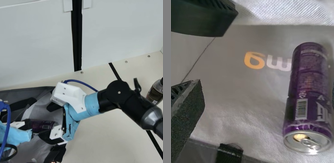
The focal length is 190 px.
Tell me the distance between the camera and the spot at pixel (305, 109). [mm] 208 millimeters.
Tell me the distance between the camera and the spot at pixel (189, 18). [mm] 108 millimeters.
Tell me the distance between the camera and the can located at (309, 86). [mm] 230 millimeters.
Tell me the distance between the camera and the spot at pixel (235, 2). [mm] 126 millimeters.
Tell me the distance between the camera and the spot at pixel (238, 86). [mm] 282 millimeters.
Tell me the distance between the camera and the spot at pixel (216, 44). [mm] 327 millimeters.
